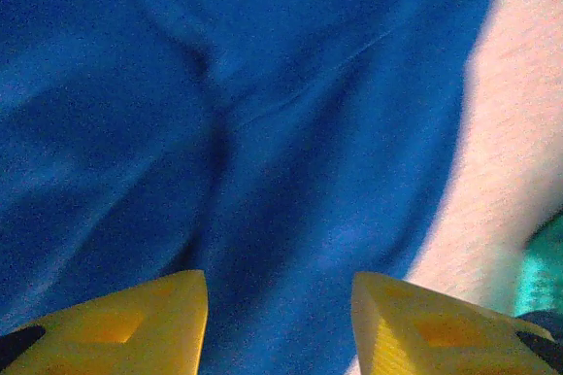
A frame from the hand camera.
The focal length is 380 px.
<question>How far must the jaws travel forward to reach the level of the blue cloth located at [218, 96]?
a. 20.1 cm b. 4.3 cm c. 9.3 cm d. 2.0 cm</question>
<answer>b</answer>
<question>Homework: in the wrist camera image, how far above or below the gripper axis is the blue cloth located at [218, 96]?
a. 3.5 cm down b. 3.5 cm up</question>
<answer>b</answer>
<question>How far must I translate sideways so my jaws align with the blue cloth located at [218, 96]?</question>
<answer>1.9 cm to the left</answer>
